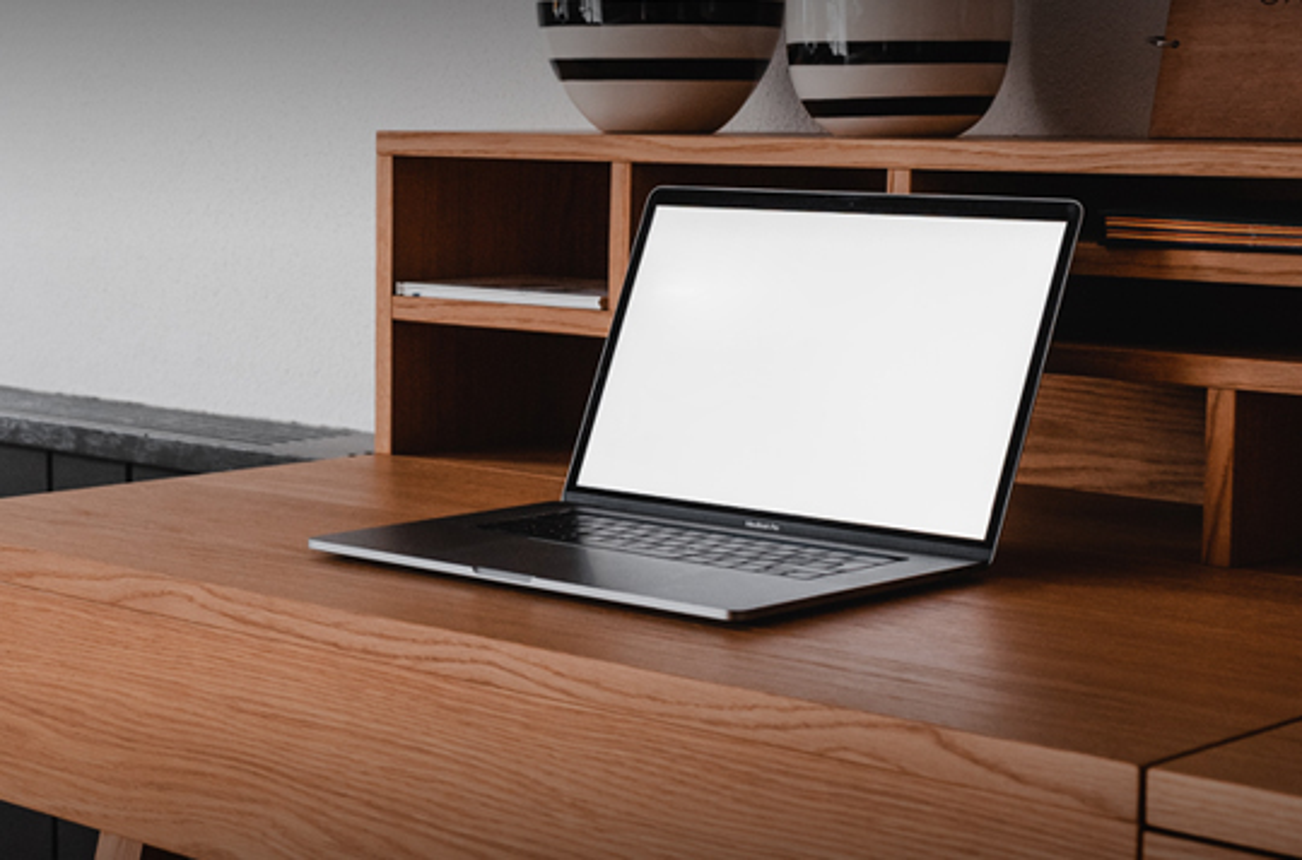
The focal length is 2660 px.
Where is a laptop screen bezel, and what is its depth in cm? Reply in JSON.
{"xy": [837, 205], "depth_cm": 175.0}
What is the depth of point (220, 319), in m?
2.524
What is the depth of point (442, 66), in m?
2.322
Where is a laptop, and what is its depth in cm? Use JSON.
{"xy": [787, 405], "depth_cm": 172.2}
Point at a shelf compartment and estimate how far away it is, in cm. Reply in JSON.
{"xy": [497, 220], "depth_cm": 211.7}
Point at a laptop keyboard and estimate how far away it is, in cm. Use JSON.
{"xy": [693, 545], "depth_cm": 163.5}
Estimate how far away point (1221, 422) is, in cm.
164.3
